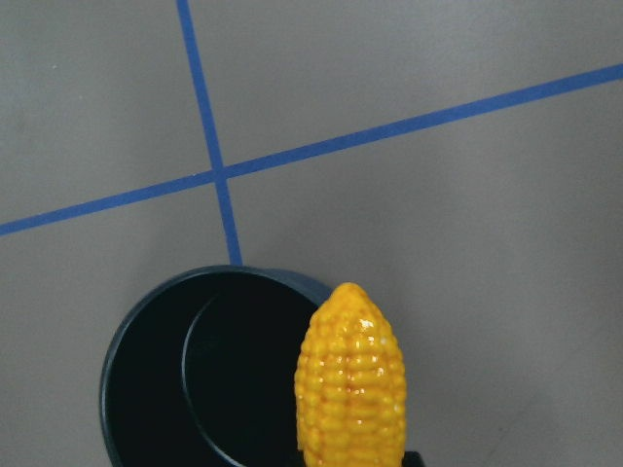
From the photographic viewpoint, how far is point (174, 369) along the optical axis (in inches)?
13.72

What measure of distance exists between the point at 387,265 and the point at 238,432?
17.2 cm

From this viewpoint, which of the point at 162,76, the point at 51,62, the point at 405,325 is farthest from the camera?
the point at 51,62

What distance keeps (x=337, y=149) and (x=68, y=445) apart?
0.340 metres

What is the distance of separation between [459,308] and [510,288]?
1.45 inches

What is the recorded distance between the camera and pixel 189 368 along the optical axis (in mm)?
354

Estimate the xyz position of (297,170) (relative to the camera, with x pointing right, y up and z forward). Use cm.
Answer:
(-1.1, 4.7, 34.7)

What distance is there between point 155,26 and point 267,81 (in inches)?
4.45

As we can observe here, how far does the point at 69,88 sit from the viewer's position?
15.51 inches

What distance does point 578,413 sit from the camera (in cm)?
30.0

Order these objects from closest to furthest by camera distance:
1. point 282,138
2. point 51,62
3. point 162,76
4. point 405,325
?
point 405,325 → point 282,138 → point 162,76 → point 51,62

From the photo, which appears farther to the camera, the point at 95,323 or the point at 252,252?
the point at 95,323

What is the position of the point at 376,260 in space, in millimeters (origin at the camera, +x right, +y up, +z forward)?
(48, -21, 332)

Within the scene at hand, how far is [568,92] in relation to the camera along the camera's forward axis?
1.004ft

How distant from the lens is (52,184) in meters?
0.395

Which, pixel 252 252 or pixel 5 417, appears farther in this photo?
pixel 5 417

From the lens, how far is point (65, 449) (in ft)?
1.266

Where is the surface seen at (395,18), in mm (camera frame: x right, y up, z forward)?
(62, 158, 333)

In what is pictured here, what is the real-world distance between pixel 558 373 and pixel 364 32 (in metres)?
0.279

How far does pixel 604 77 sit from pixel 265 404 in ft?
1.093

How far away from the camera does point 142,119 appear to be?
37.7 cm

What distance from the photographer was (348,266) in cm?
33.6

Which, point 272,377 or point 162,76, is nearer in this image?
point 272,377
